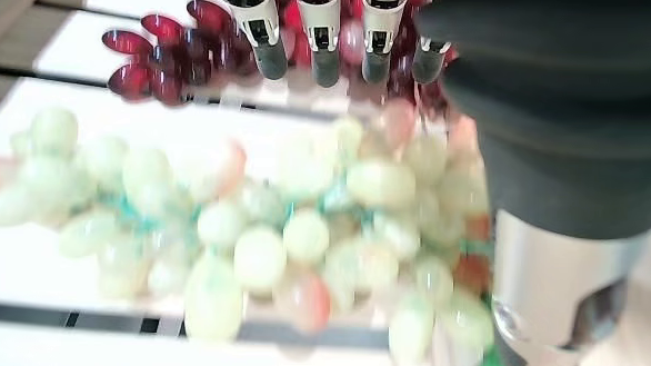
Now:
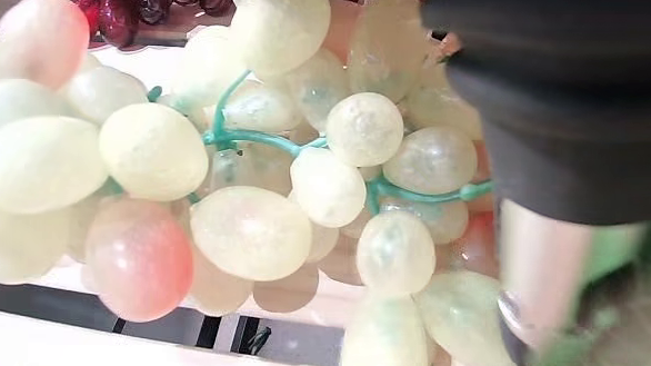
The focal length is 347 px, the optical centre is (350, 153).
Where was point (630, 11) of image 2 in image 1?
on the gripper
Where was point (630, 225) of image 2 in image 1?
moved
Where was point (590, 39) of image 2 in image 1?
on the gripper
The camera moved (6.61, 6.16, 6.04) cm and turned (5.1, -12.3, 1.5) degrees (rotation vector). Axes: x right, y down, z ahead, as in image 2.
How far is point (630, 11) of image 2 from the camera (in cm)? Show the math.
Same point in image 1: it moves with the camera, so can't triangulate
Depth: about 5.0 cm
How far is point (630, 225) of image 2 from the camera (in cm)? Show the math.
Same point in image 1: it moved, so can't triangulate
Depth: about 6.3 cm
